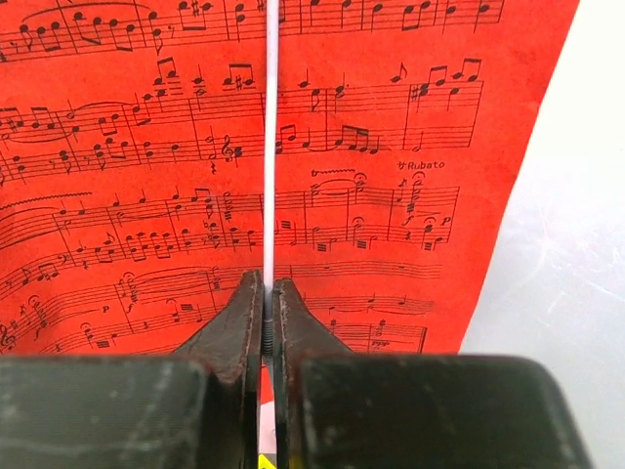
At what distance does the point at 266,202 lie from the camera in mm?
140

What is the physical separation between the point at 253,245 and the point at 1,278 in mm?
85

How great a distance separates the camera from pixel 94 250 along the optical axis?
0.14 m

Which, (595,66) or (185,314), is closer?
(185,314)

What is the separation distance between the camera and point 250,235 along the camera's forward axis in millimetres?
150

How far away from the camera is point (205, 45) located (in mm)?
108

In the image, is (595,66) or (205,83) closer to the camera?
(205,83)

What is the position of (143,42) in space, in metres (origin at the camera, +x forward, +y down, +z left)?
(0.106, -0.050, 0.044)

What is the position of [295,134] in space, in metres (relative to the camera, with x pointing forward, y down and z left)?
(0.127, -0.030, 0.005)

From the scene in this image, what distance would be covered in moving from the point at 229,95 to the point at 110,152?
0.135ft

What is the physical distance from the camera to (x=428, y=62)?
11.9 centimetres

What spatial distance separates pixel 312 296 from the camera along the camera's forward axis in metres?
0.17

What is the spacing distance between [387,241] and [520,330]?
21.30 inches

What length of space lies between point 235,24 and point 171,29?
0.02 meters

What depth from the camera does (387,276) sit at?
0.17 metres

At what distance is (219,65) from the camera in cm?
11.2

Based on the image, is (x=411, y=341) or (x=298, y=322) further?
(x=411, y=341)
